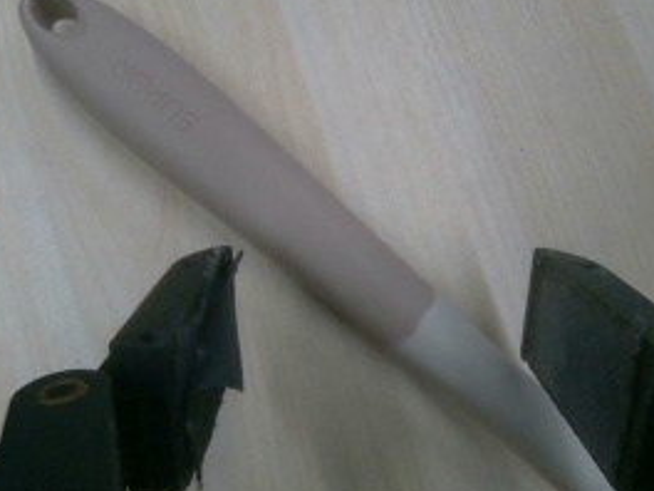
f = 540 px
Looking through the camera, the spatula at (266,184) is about 114 millimeters away.
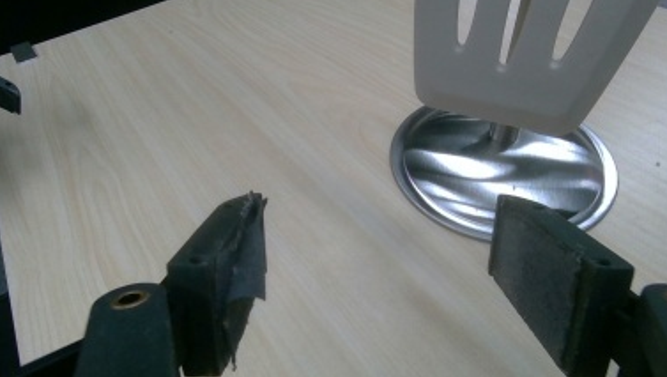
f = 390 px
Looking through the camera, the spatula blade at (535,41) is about 130 millimeters away.
